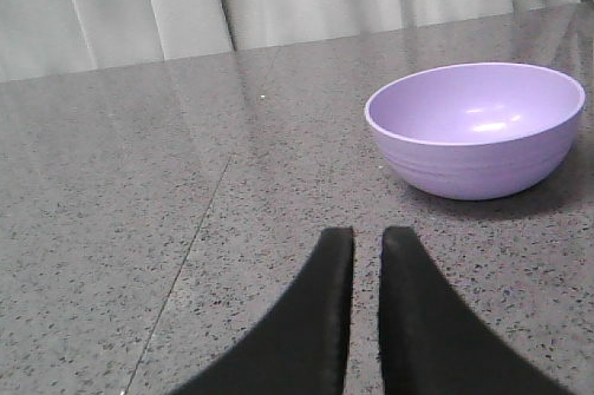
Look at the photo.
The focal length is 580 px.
Input: Tool tip moves 10 centimeters along its heading. Still short of the bowl afterwards?
Output: yes
Input: Need the left-right offset of the bowl wrt the fingertips. Measure in cm.
Output: It comes to 7.4 centimeters to the right.
